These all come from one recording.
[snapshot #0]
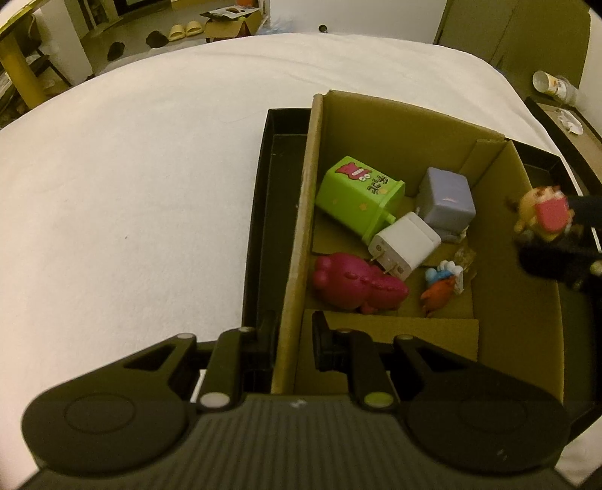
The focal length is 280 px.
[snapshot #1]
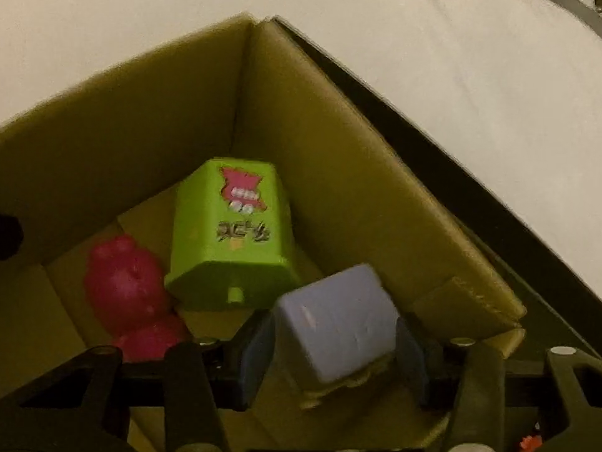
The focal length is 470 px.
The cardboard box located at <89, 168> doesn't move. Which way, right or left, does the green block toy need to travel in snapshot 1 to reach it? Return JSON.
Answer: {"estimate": "left"}
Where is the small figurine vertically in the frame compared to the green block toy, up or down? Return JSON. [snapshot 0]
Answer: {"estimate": "down"}
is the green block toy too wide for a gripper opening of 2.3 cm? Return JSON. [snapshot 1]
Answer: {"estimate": true}
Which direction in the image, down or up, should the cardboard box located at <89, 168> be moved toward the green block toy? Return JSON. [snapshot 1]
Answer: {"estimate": "down"}
